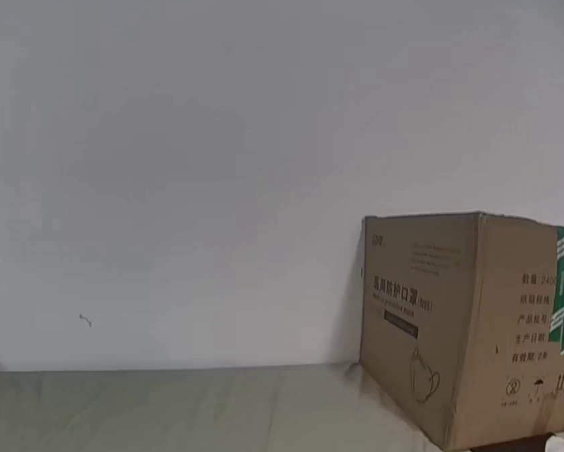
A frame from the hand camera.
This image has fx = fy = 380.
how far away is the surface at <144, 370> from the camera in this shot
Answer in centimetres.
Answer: about 109.3 cm
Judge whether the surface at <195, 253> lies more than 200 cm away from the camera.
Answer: no
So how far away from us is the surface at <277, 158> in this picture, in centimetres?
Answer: about 121.9 cm
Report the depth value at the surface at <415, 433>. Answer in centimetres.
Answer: about 73.5 cm
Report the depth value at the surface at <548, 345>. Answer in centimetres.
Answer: about 68.2 cm
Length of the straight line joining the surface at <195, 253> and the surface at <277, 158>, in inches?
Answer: about 15.5 in
